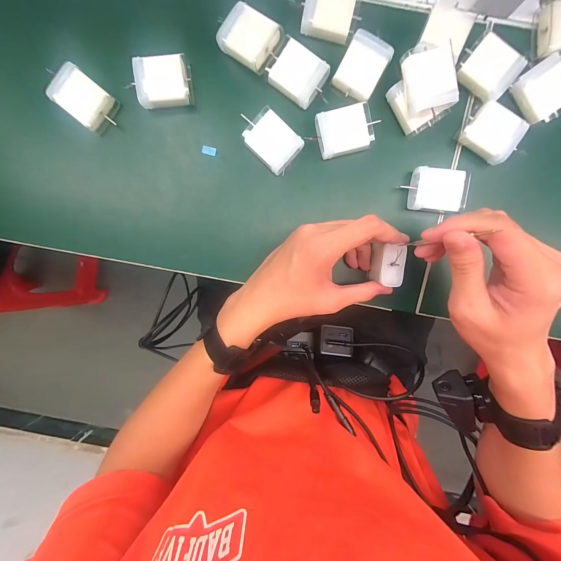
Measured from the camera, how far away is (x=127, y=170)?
28.0 centimetres

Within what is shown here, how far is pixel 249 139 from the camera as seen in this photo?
260 mm

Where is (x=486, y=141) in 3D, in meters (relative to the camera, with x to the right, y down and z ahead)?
(0.201, -0.135, 0.255)

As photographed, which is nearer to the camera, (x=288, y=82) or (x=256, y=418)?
(x=288, y=82)

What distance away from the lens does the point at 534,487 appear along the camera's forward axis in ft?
0.828

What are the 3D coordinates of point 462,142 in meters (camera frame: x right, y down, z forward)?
(0.184, -0.139, 0.264)

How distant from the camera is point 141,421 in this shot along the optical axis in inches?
11.33

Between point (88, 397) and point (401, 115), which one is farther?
point (88, 397)

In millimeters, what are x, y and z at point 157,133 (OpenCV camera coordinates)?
(-130, -156, 278)

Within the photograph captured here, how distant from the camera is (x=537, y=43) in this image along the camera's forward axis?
0.830ft

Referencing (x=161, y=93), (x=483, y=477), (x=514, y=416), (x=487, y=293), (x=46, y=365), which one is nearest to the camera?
(x=487, y=293)

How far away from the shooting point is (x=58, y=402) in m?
1.110

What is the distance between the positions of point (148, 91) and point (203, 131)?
58 mm

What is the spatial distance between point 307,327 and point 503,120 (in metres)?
0.336

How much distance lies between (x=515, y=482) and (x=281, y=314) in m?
0.287

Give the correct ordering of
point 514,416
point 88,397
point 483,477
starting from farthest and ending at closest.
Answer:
point 88,397 → point 483,477 → point 514,416

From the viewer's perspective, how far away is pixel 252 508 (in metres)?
0.217

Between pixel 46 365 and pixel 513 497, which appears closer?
pixel 513 497

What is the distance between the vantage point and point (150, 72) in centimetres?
25.1

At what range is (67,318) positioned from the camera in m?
0.989

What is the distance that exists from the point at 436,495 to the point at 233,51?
21.88 inches

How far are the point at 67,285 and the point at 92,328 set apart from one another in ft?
0.660

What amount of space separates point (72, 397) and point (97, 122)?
4.308 ft
